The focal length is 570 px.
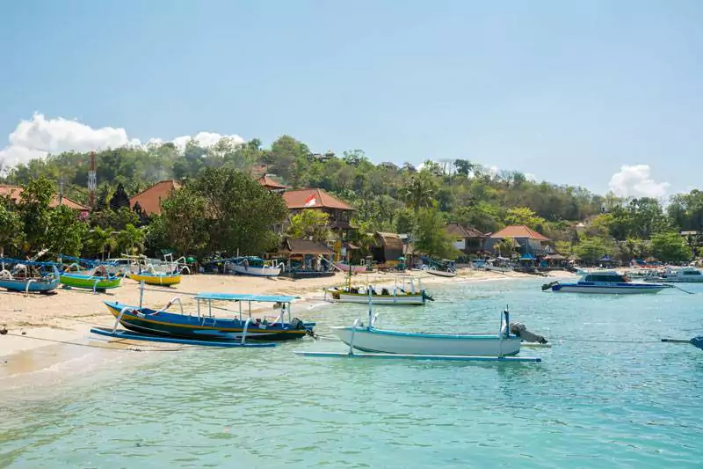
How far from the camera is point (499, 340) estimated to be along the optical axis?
20938 mm

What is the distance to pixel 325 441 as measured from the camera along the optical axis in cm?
1331

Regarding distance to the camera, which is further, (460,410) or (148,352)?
(148,352)

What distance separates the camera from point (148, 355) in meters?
21.3

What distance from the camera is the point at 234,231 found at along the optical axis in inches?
2151

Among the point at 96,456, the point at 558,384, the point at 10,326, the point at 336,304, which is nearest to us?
the point at 96,456

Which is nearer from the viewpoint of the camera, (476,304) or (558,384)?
(558,384)

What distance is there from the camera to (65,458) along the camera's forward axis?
11.9m

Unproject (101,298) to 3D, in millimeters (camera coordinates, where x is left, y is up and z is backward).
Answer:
(13630, -3497, -31078)

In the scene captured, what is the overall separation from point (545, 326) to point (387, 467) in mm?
24484

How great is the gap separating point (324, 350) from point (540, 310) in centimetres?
2539

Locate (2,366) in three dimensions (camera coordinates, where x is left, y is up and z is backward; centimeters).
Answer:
(1096, -414, -1789)

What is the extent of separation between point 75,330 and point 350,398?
13.6 metres

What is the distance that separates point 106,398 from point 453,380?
10.8 m

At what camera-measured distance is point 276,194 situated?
58219 mm

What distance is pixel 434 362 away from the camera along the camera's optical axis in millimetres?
21297

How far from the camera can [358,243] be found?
3031 inches

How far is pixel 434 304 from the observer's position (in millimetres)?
44250

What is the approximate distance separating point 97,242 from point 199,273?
9.61m

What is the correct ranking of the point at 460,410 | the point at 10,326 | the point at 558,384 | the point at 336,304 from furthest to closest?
the point at 336,304 → the point at 10,326 → the point at 558,384 → the point at 460,410

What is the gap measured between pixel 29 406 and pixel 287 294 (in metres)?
30.0

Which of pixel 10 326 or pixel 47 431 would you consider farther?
pixel 10 326

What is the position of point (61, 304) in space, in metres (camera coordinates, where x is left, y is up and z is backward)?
(14.27, -3.45, -28.02)
